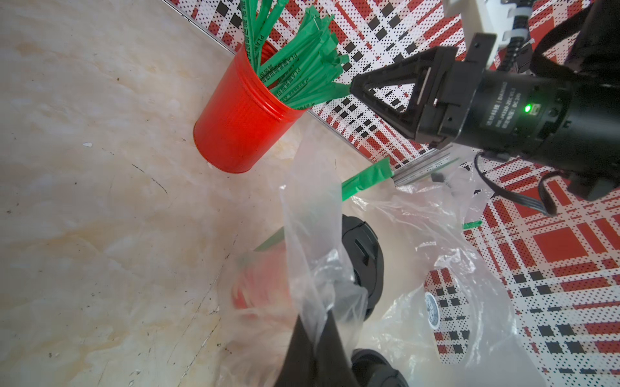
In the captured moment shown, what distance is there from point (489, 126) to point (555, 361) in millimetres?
651

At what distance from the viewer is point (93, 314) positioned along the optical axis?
0.622 ft

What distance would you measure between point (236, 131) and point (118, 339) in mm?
227

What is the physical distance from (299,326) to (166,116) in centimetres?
34.1

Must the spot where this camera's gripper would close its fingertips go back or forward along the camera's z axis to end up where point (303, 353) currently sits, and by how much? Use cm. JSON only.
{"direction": "back", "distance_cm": 2.9}

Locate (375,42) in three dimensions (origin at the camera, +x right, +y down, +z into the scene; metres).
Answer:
(0.147, -0.333, 0.518)

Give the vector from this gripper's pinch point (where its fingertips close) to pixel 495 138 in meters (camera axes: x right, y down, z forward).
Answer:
(0.137, -0.087, 0.068)

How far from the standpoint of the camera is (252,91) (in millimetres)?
243

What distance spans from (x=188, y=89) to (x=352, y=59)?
394 mm

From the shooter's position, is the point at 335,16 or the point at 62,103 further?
the point at 335,16

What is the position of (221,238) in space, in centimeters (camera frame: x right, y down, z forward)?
(-12.4, 5.9, 29.4)

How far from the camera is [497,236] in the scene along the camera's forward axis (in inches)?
24.52

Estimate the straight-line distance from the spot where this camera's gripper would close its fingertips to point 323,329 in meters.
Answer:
0.020

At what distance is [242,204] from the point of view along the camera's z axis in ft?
1.112

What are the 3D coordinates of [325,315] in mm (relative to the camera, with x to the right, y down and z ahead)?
(4, 44, 82)

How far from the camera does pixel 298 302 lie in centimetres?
8.4

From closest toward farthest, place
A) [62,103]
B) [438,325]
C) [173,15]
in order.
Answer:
[62,103]
[173,15]
[438,325]

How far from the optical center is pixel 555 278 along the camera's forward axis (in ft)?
1.698

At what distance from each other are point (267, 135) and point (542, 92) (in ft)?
0.853

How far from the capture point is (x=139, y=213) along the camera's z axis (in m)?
0.242

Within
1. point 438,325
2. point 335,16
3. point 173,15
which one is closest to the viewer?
point 173,15

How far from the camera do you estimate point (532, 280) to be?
54.6cm

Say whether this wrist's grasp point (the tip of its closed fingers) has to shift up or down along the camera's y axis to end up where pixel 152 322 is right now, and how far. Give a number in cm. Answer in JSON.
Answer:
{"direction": "down", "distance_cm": 7.0}

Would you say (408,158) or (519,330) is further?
(408,158)

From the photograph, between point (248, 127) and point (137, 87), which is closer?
point (248, 127)

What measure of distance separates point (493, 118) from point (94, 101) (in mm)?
403

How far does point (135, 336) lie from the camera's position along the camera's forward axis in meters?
0.202
